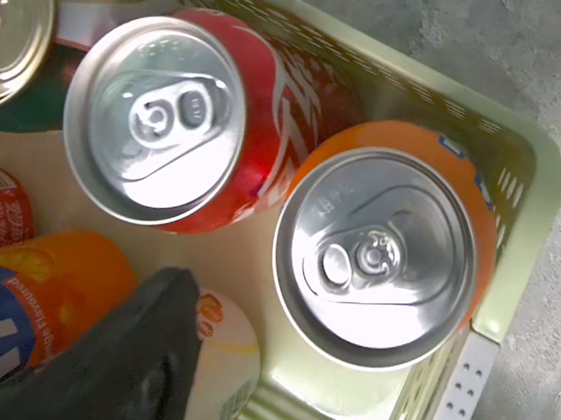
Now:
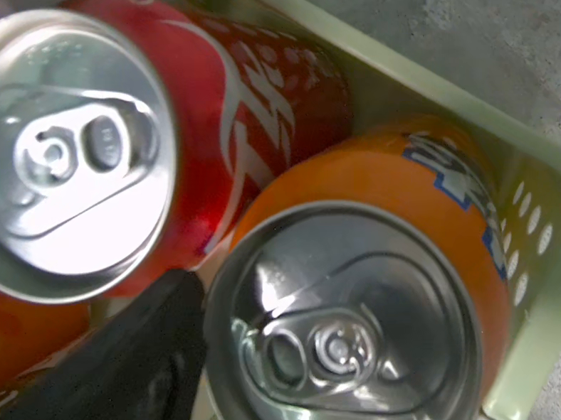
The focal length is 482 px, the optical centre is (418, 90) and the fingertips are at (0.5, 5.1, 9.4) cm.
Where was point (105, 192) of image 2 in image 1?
[191, 144]
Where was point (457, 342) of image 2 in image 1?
[458, 252]
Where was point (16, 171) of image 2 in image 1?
[129, 130]
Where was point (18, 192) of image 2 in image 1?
[129, 146]
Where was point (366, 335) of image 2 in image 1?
[394, 245]
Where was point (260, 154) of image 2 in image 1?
[299, 128]
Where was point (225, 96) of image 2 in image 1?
[276, 80]
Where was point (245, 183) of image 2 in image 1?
[288, 147]
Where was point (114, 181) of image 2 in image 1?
[199, 136]
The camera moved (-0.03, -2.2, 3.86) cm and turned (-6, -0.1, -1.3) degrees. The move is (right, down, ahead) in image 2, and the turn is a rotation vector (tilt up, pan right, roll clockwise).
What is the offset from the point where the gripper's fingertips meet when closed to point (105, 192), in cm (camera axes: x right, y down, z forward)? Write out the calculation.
Same point in image 1: (191, 144)
Lens distortion: small
Without the rotation = (191, 144) rotated by (6, 0.1, 1.3) degrees = (193, 88)
Parallax in y = 88 - 192 = -104 px
Pixels from centre = 88 - 90 = -2 px
Depth = (focal length * move down - pixels from centre * move ahead) / parallax = (482 * (-2.2) - (-2) * 3.86) / (-104) = (-1060.4 - (-7.72)) / (-104) = -1052.68 / (-104) = 10.1 cm
Right of the camera = (x - centre x) * depth / focal length = (105 - 418) * 10.1 / 482 = -6.6 cm
Down from the camera = (y - centre y) * depth / focal length = (192 - 90) * 10.1 / 482 = 2.1 cm
From the fingertips = (right, down, depth) - fingertips = (-6.6, 2.1, 10.1) - (0.5, 5.1, 9.4) = (-7.1, -3.0, 0.7) cm
Would closing now pinch that exact spot? no
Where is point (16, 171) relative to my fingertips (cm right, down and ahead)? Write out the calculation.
Same point in image 1: (129, 130)
Lens distortion: small
Without the rotation = (129, 130) rotated by (6, 0.1, 1.3) degrees = (131, 73)
Parallax in x = 131 - 16 = 115 px
Pixels from centre = 131 - 418 = -287 px
Depth = (focal length * move right - pixels from centre * move ahead) / parallax = (482 * (-0.03) - (-287) * 3.86) / 115 = (-14.46 - (-1107.82)) / 115 = 1093.36 / 115 = 9.5 cm
Right of the camera ~ -8.0 cm
Down from the camera ~ 1.5 cm
From the fingertips = (right, down, depth) - fingertips = (-8.0, 1.5, 9.5) - (0.5, 5.1, 9.4) = (-8.5, -3.6, 0.1) cm
Would closing now pinch that exact spot? no
